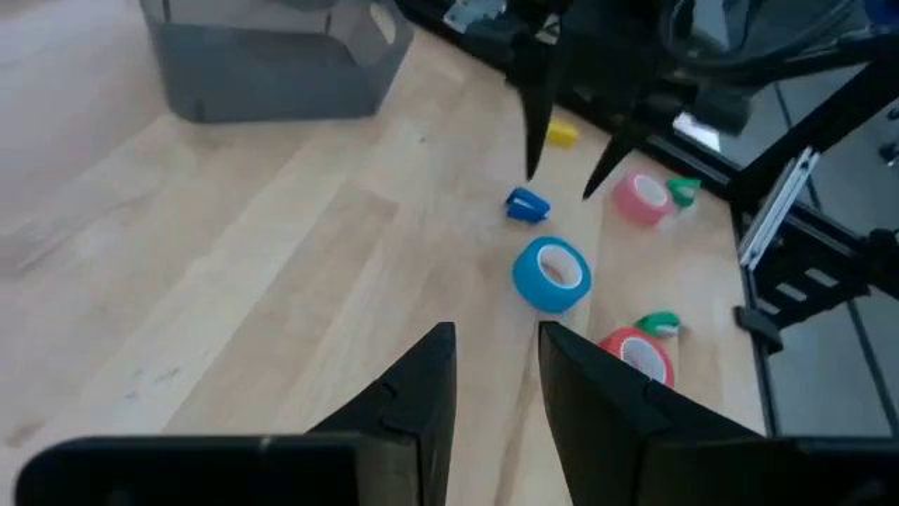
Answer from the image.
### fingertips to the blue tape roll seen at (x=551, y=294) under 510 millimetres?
yes

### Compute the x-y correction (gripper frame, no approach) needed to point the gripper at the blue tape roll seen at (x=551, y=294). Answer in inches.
You'd move 2.6 inches to the right and 3.7 inches down.

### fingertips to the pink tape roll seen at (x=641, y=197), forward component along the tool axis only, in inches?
About 14.9 inches along the axis.

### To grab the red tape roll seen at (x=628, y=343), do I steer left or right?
Pretty sure it's right.

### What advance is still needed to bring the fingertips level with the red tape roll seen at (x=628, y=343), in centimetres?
21.8 centimetres ahead.

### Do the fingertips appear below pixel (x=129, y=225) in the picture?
Yes.

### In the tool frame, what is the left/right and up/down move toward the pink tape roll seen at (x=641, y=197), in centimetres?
The alignment correction needed for the pink tape roll seen at (x=641, y=197) in the tool frame is 18.8 centimetres to the right and 4.8 centimetres down.

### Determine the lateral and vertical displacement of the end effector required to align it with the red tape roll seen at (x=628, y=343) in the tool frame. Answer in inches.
The in-plane displacement from the gripper axis to the red tape roll seen at (x=628, y=343) amounts to 5.0 inches to the right and 5.1 inches down.

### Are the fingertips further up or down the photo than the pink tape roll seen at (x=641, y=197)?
In the photo, the fingertips appear further down.

